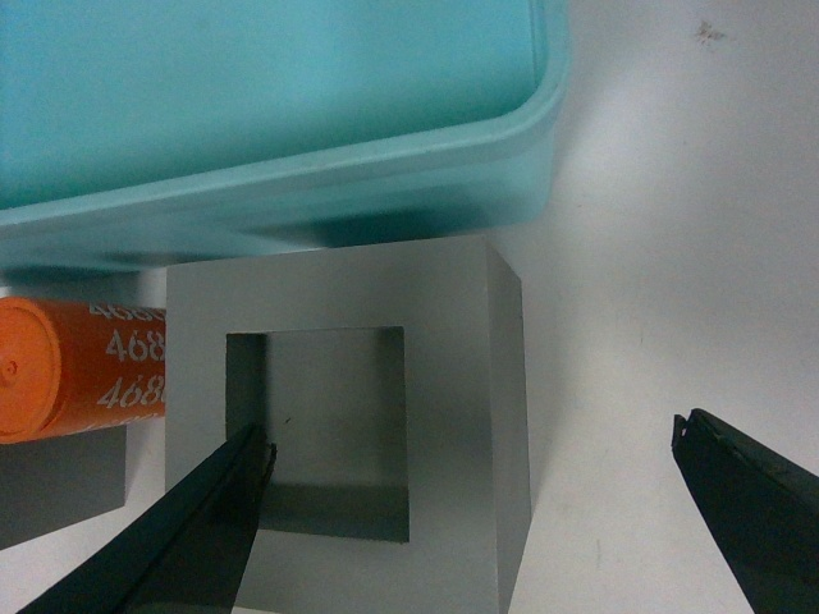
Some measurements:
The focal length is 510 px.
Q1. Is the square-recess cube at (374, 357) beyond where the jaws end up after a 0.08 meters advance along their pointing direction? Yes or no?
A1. No

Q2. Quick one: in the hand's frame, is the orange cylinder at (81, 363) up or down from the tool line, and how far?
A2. Down by 0.024 meters

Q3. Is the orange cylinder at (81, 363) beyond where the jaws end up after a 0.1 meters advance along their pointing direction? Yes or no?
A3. No

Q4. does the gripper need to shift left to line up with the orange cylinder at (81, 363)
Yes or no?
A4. Yes

